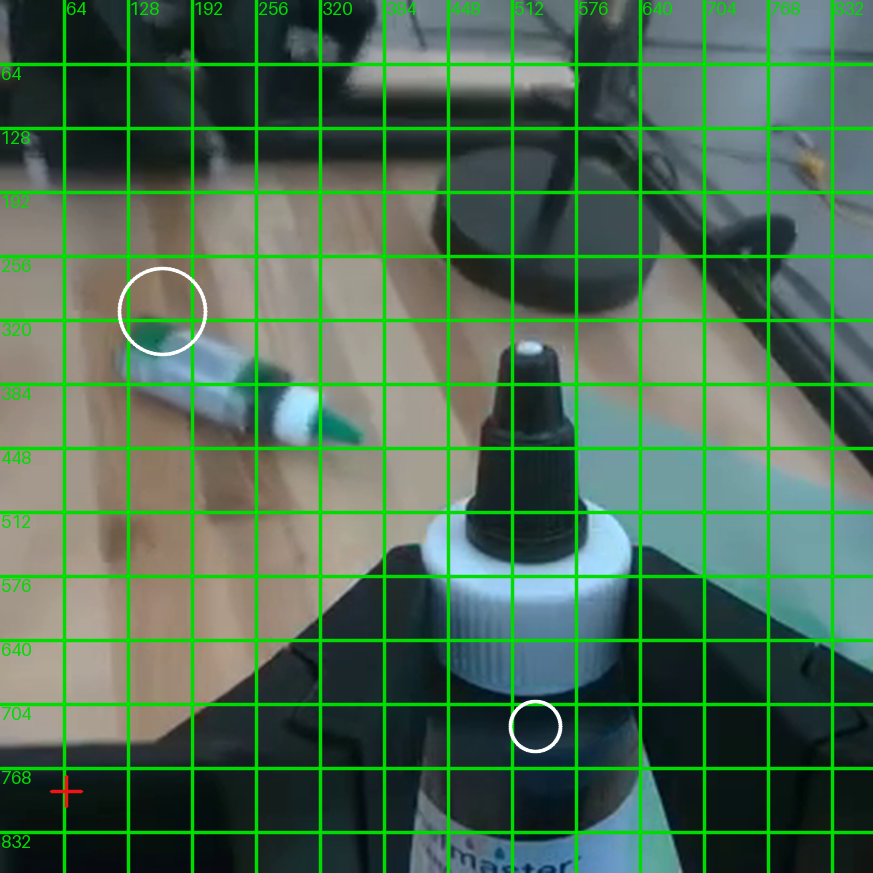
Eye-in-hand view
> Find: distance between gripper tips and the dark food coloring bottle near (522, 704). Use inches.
0.8
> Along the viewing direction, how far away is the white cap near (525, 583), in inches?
3.6
